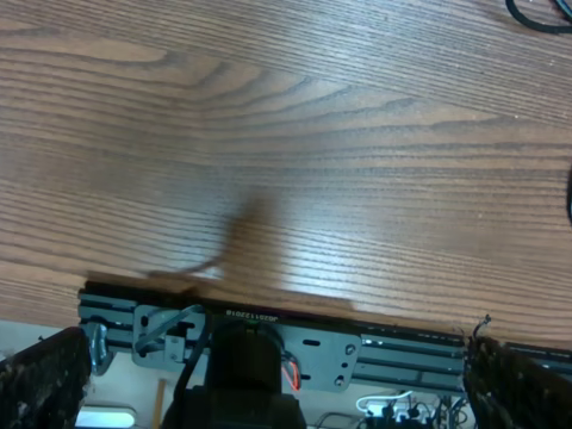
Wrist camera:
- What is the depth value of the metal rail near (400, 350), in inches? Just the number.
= 14.2
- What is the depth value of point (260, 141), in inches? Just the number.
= 11.9
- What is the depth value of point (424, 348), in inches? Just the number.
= 14.2
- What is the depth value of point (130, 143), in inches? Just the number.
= 11.8
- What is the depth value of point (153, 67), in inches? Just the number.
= 11.0
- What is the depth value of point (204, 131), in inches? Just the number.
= 11.7
